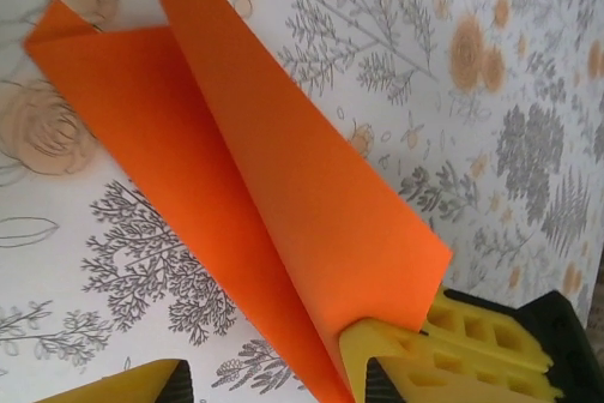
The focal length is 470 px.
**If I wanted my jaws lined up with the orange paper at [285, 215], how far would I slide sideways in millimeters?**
right by 2 millimetres

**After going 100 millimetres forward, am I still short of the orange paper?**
no

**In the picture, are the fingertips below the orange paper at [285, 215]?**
yes

